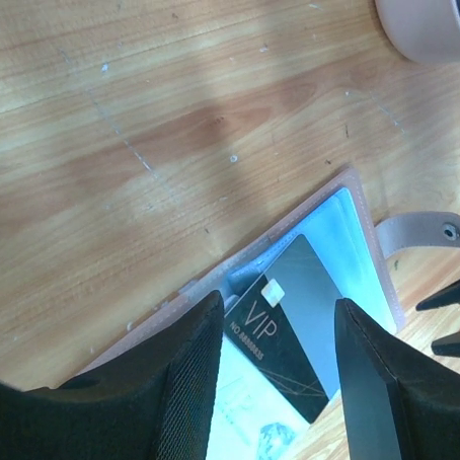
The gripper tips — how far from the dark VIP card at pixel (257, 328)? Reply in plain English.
The gap between the jaw tips and the dark VIP card at pixel (257, 328) is about 4.1 cm.
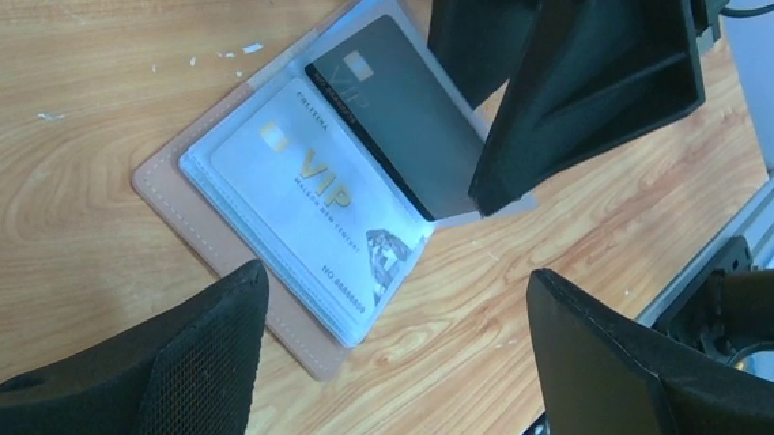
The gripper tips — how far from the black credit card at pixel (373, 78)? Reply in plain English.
The gap between the jaw tips and the black credit card at pixel (373, 78) is about 12.2 cm.
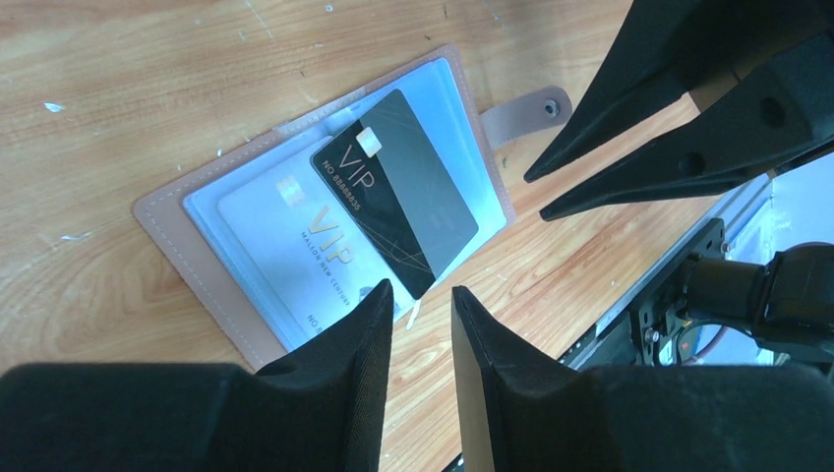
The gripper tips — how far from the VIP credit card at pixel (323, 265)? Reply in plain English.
The gap between the jaw tips and the VIP credit card at pixel (323, 265) is about 5.1 cm.
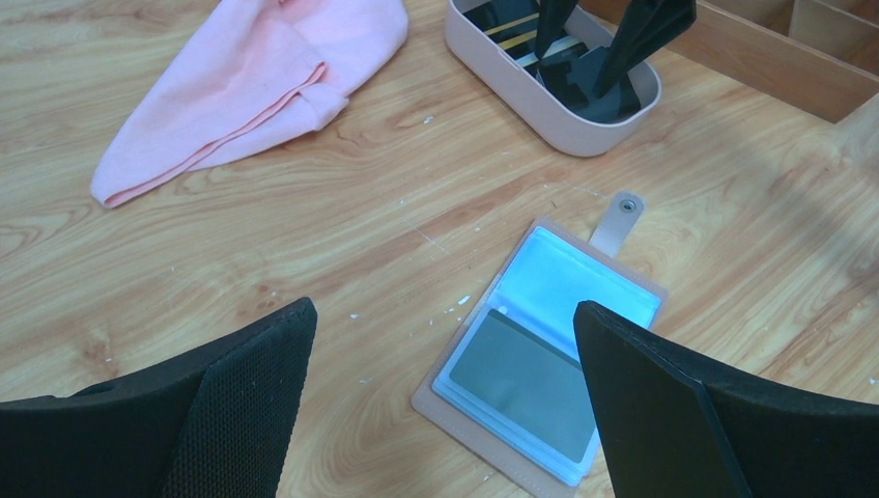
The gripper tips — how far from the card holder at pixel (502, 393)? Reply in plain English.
The gap between the jaw tips and the card holder at pixel (502, 393) is about 12.6 cm.
